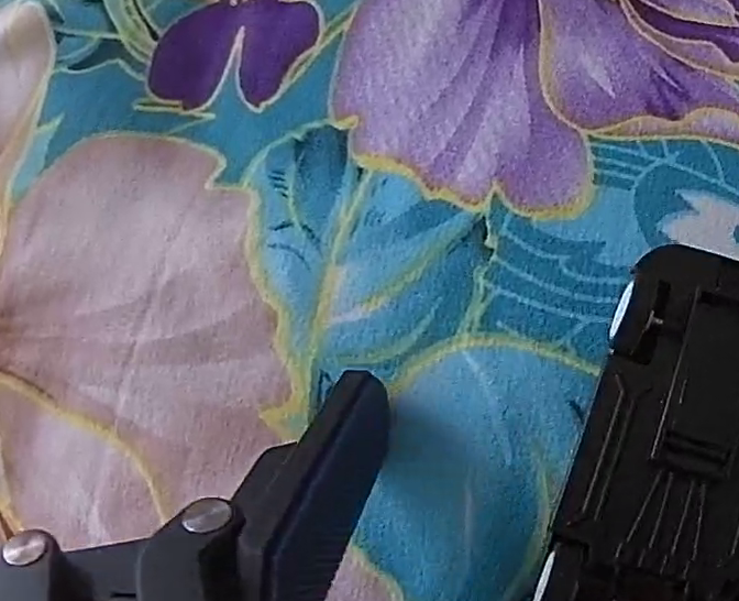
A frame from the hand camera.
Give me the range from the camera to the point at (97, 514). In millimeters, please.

137 millimeters

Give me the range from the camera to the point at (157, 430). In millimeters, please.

139 millimeters

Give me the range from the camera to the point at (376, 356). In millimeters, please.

132 millimeters

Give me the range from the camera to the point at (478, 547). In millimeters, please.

114 millimeters

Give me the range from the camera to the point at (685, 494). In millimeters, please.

89 millimeters

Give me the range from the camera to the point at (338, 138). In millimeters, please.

155 millimeters

